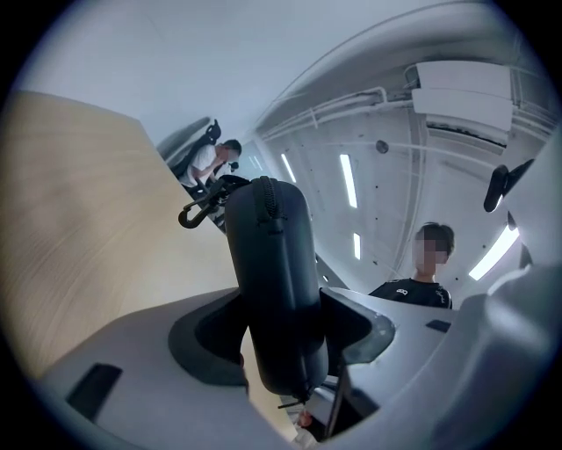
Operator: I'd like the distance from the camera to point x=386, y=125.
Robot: Somewhere near 1.603 metres.
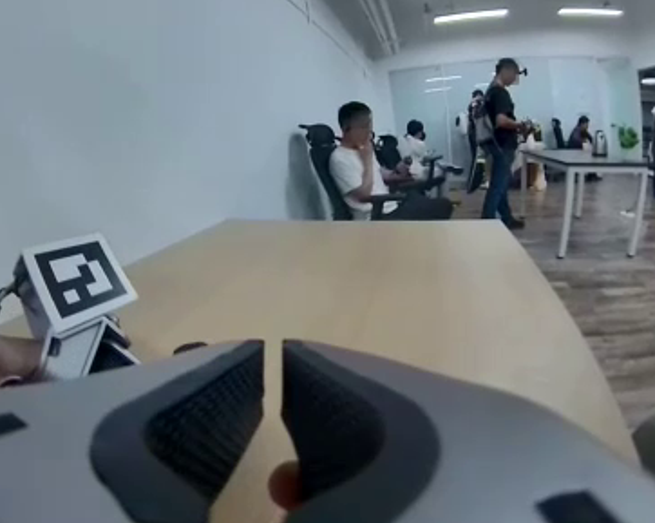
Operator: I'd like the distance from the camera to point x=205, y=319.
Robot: Somewhere near 0.443 metres.
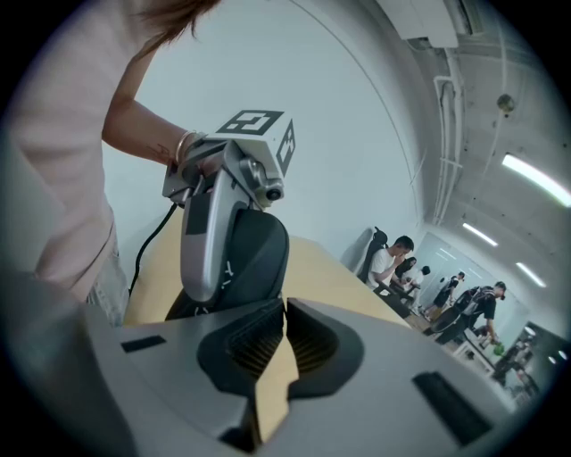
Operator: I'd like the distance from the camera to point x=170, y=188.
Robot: Somewhere near 0.130 metres.
